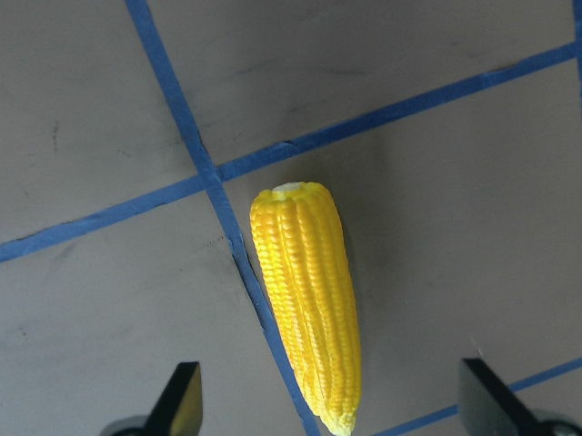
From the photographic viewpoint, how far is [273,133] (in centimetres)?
24.7

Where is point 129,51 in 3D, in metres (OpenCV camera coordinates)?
(-0.088, -0.088, 0.223)

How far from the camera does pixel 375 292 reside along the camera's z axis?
290 mm

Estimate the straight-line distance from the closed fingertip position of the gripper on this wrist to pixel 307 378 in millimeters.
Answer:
106

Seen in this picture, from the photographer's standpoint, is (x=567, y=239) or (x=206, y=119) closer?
(x=206, y=119)

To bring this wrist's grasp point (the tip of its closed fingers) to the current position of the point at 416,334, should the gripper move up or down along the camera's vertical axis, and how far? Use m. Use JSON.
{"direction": "down", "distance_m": 0.027}

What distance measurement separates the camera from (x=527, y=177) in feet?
0.907

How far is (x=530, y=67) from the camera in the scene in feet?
0.832

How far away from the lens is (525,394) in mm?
337

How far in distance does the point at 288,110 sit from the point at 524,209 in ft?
0.568

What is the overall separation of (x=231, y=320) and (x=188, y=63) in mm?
163

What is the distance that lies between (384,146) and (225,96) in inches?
3.91

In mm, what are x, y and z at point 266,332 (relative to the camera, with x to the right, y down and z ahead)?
(-19, 80, 289)

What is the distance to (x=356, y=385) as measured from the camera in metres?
0.268

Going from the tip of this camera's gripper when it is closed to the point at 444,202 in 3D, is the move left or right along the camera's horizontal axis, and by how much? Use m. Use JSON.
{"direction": "right", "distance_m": 0.085}

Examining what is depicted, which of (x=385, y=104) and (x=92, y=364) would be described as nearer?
(x=385, y=104)

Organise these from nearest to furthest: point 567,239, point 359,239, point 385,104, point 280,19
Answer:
point 280,19 → point 385,104 → point 359,239 → point 567,239

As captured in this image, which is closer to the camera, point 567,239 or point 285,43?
point 285,43

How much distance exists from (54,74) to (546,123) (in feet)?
0.954

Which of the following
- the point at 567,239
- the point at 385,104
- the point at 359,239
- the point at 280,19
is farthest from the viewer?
the point at 567,239

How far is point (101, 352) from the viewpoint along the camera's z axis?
0.277m

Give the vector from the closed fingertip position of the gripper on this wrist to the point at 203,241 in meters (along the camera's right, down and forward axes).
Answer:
(-0.069, -0.044, 0.101)

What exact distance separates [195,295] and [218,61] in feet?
0.475

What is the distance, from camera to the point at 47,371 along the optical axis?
276 mm

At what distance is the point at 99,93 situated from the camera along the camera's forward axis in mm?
228

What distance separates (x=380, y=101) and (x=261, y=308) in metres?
0.153

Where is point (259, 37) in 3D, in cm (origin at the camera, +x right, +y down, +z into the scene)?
(-1.9, -9.8, 23.0)
